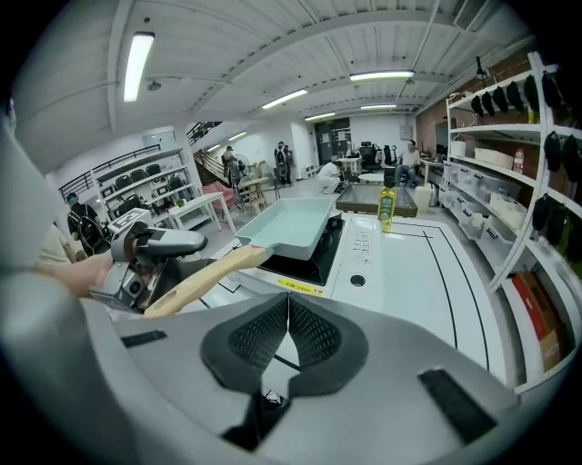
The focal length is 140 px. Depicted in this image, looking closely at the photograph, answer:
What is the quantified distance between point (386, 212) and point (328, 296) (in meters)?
0.345

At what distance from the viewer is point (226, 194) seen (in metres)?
3.309

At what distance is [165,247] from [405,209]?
118.1 cm

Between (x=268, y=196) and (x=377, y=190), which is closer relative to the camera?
(x=377, y=190)

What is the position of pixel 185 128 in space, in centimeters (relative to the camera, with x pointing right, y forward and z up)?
(-269.5, 248.0, 253.7)

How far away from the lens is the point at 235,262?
0.162m

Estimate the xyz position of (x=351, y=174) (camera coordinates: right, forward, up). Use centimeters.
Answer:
(171.4, 359.0, 153.4)

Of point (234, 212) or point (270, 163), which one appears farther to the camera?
point (270, 163)

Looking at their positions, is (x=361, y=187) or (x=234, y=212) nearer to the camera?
(x=361, y=187)

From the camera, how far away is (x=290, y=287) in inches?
8.21

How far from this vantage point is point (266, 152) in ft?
16.913

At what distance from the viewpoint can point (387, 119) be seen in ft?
12.871

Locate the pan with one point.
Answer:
[288,222]

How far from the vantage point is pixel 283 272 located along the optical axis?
23.7 cm

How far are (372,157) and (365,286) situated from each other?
4876 mm

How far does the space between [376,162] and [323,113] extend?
280.8cm

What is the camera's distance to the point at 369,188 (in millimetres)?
1285

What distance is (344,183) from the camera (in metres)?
3.447
